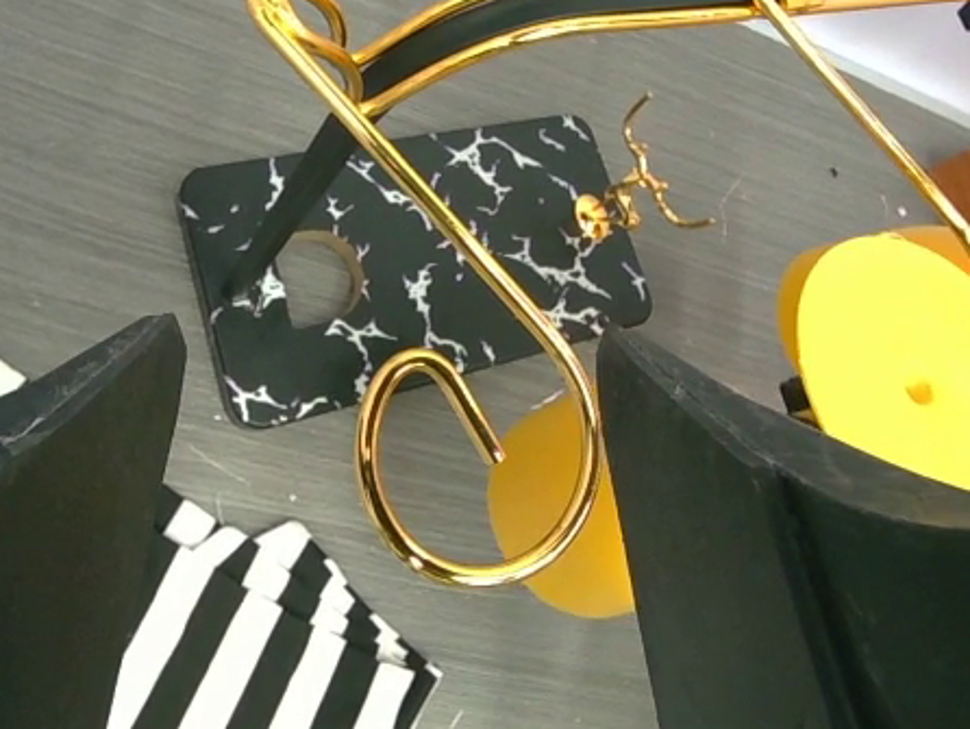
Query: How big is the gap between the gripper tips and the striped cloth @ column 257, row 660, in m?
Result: about 0.306 meters
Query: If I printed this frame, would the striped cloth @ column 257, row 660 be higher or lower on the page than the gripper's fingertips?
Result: lower
